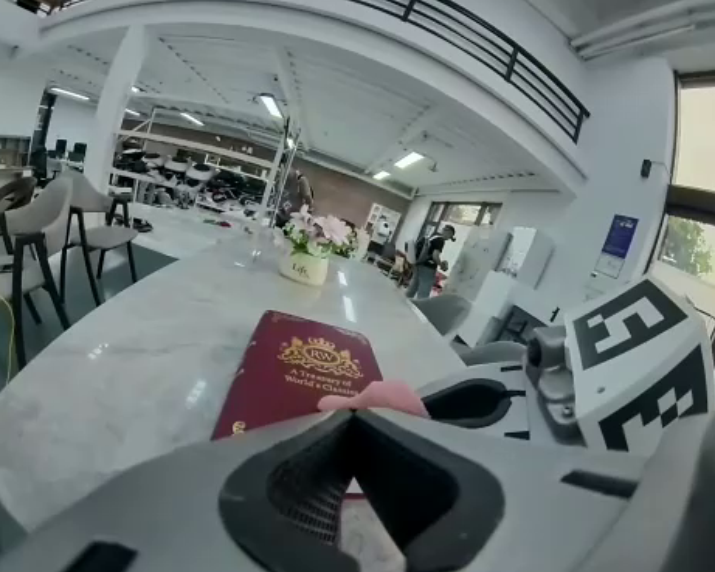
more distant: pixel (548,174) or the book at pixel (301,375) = Pixel (548,174).
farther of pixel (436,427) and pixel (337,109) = Pixel (337,109).
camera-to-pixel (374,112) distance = 3147mm.
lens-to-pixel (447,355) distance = 514mm.
